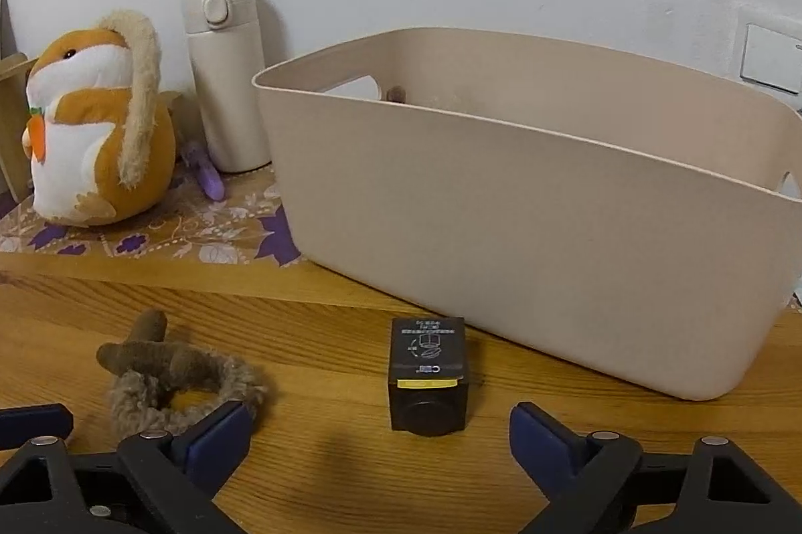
**Question:** How long does the small black box measure from end to end in inches? Just the number.
**Answer:** 2.0

**Question:** What's the minimum gripper opening that fits around the small black box in inches? Just the number.
**Answer:** 1.2

**Question:** What is the distance between the camera and the container @ [607, 209] in inches? Just the number.
**Answer:** 6.5

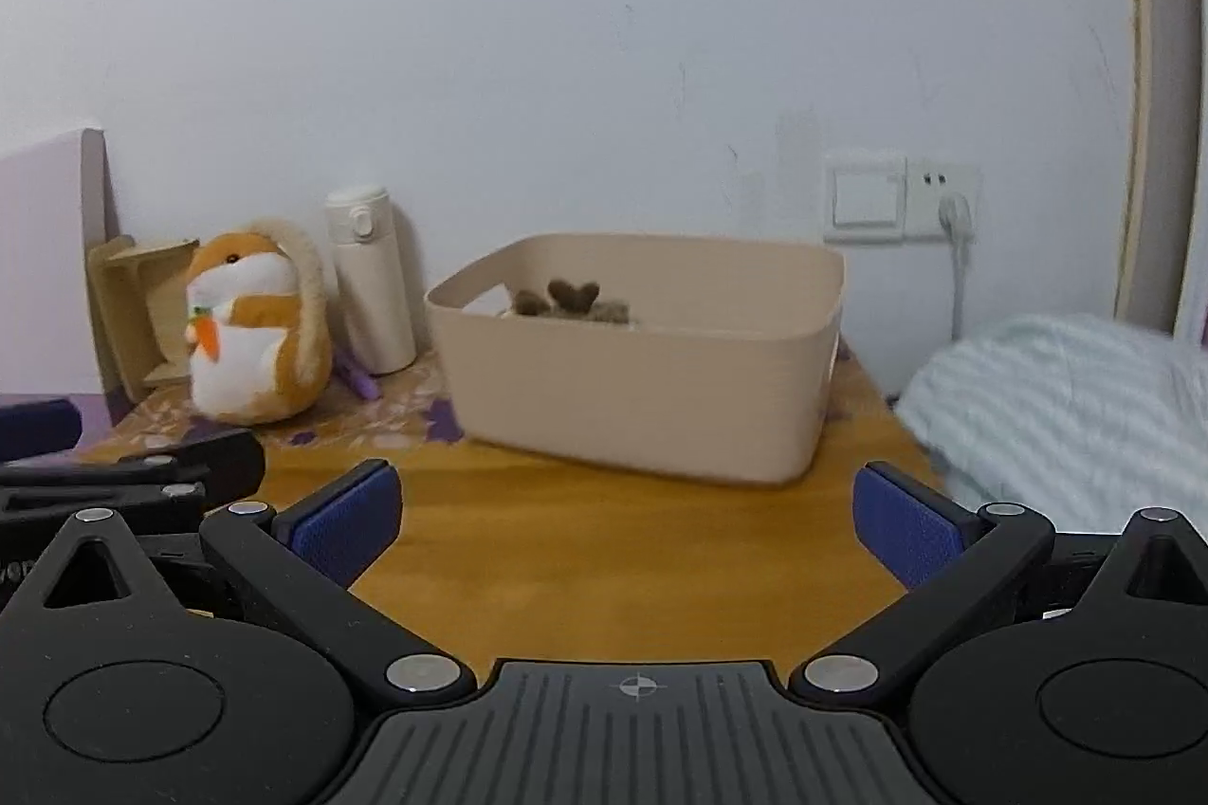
**Question:** What's the minimum gripper opening that fits around the container @ [717, 380] in inches? Just the number.
**Answer:** 10.8

**Question:** What is the distance between the camera and the wall socket @ [933, 179] in inches? Just the number.
**Answer:** 26.4

